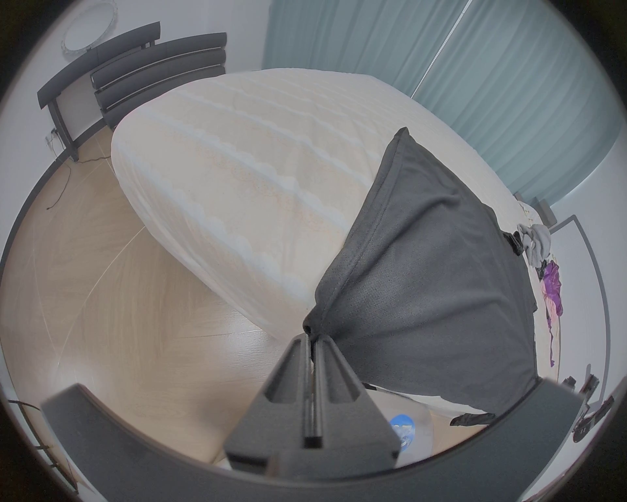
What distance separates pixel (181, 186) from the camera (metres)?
0.134
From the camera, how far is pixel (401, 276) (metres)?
0.140
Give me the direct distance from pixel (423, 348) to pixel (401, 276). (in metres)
0.082
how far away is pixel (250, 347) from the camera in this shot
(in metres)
0.431
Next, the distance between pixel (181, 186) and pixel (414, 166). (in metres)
0.321
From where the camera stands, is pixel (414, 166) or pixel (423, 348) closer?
pixel (423, 348)
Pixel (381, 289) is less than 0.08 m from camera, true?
No.
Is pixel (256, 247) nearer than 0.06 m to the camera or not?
No.
